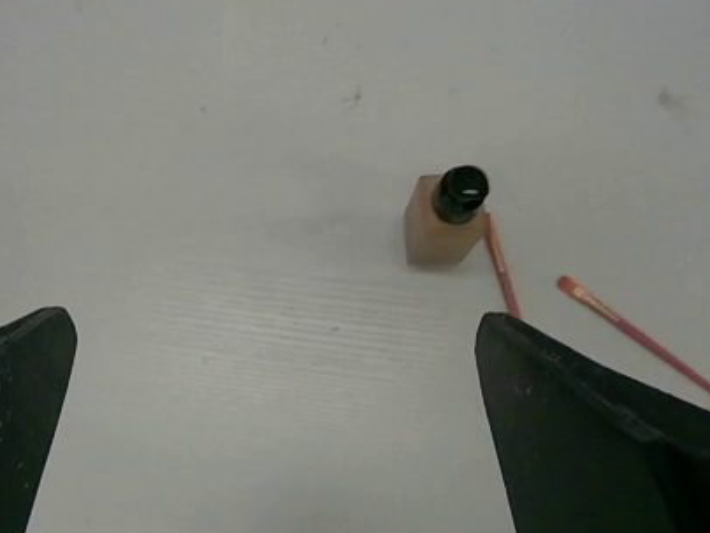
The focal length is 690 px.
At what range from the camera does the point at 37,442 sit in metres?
0.127

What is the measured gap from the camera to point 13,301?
381mm

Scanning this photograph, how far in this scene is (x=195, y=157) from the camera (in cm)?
40.7

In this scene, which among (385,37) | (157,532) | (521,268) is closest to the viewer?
(157,532)

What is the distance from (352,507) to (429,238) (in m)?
0.147

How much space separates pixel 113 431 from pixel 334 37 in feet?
0.888

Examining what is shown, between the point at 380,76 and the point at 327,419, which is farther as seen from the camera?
the point at 380,76

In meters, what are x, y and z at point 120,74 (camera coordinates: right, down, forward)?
(-0.147, -0.120, 0.417)

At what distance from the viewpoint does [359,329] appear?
0.389m

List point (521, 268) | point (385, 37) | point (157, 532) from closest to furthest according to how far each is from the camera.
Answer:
point (157, 532) → point (521, 268) → point (385, 37)

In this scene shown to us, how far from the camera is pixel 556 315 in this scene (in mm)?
397

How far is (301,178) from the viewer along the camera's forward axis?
0.408 metres

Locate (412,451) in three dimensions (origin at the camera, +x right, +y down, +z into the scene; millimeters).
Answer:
(30, 99, 375)

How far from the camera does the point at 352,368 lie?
383mm

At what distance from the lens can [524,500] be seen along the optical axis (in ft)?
0.407

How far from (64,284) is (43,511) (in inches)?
4.87

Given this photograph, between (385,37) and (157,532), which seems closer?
(157,532)

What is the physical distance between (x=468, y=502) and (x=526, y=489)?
26.4cm

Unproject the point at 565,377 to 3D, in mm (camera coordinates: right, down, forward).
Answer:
(31, 17, 106)

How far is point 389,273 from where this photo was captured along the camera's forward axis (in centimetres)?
39.7

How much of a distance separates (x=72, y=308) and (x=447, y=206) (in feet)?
0.718

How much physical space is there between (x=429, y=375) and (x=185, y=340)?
0.137m
